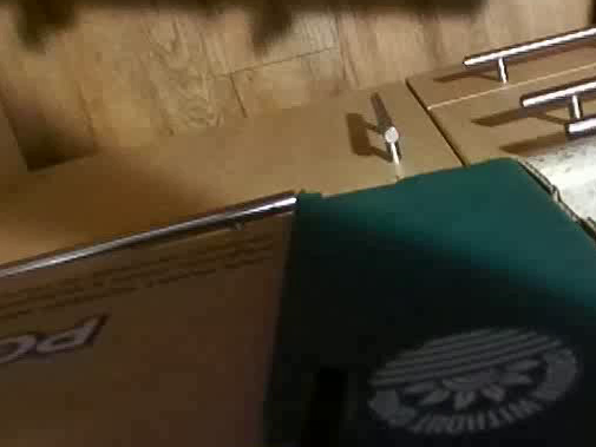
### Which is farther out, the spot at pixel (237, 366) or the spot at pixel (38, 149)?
The spot at pixel (38, 149).

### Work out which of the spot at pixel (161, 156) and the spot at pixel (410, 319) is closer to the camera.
The spot at pixel (410, 319).

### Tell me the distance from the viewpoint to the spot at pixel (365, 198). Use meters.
About 0.398 m.

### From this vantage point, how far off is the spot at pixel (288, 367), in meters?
About 0.236 m.

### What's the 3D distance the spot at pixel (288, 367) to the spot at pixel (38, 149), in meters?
About 1.158 m.

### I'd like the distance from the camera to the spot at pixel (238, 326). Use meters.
About 0.288 m.

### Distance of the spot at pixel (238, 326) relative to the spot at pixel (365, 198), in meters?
About 0.129 m.

